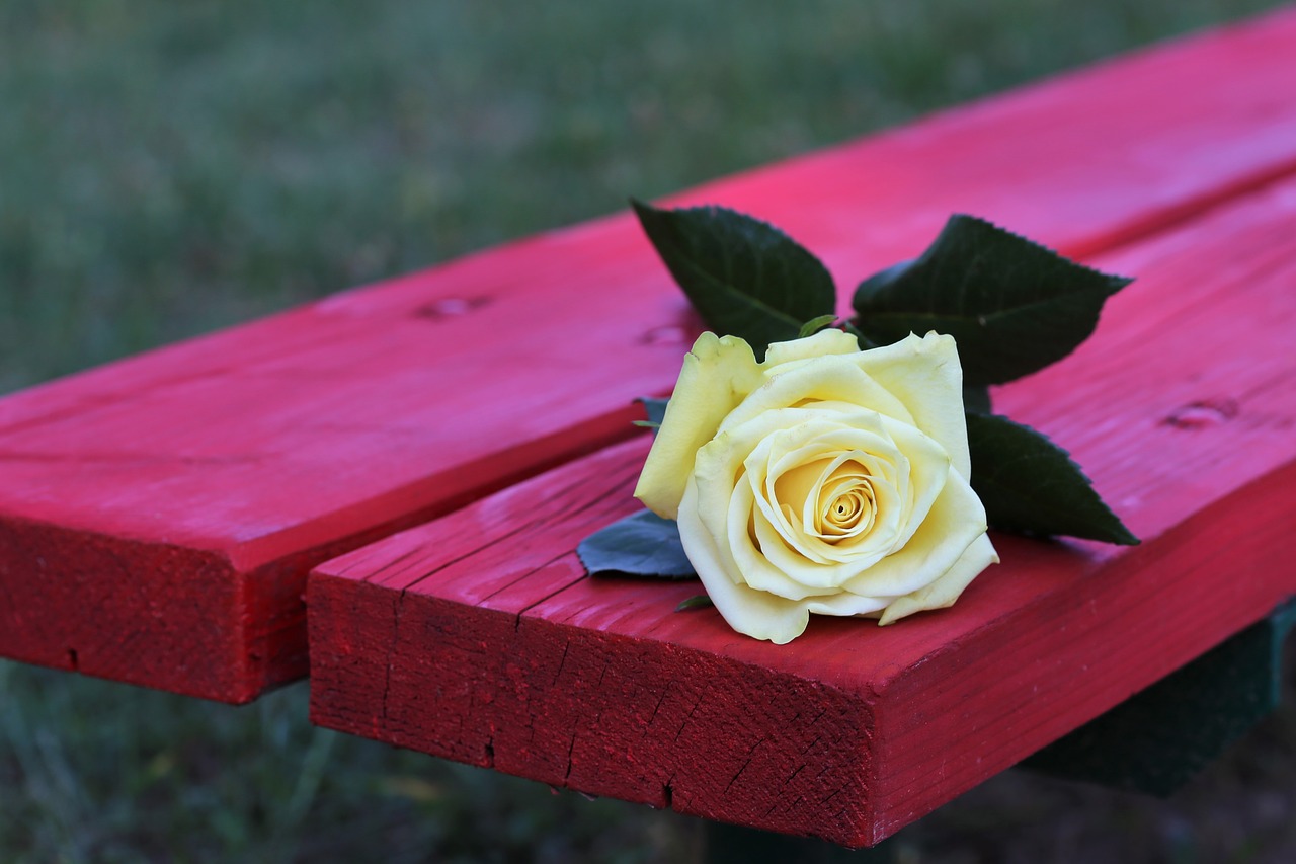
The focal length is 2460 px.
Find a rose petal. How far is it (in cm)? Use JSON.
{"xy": [820, 389], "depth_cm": 61.0}
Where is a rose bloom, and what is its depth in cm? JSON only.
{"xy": [819, 480], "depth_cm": 59.8}
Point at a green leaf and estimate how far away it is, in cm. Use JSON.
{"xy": [986, 300], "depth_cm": 69.8}
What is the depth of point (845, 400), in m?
0.612
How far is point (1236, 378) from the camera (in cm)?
82.1
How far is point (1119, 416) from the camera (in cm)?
77.8
